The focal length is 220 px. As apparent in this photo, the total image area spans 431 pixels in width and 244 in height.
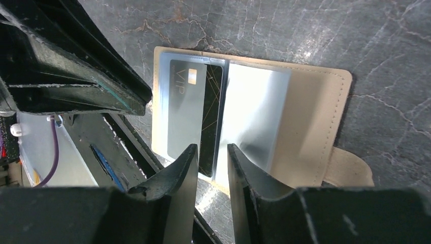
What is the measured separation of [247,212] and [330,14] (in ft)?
0.353

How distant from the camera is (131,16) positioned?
22.1 cm

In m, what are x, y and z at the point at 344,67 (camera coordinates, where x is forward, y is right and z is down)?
(0.112, 0.067, -0.028)

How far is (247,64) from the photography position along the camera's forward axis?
143mm

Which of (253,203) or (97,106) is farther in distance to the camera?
(97,106)

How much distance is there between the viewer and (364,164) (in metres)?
0.113

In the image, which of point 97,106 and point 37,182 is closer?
point 97,106

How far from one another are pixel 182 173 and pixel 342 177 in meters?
0.089

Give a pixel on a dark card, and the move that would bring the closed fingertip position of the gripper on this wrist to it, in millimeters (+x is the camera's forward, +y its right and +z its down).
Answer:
(211,122), offset (16, -1, -18)

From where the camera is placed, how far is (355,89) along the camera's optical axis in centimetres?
11.0

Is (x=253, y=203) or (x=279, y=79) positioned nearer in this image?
(x=253, y=203)

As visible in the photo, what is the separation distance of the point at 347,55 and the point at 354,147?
48 mm

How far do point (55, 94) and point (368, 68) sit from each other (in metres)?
0.192

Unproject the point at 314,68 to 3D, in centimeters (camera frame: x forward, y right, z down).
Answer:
(11.8, 5.4, -2.9)

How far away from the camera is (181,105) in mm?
182

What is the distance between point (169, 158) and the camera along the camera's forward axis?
20.7cm

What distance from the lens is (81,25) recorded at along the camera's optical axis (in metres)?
0.135

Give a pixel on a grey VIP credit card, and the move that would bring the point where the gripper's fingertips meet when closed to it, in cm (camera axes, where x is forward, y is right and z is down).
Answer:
(185,112), offset (3.0, -2.2, -2.5)

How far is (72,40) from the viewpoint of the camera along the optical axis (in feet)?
0.421
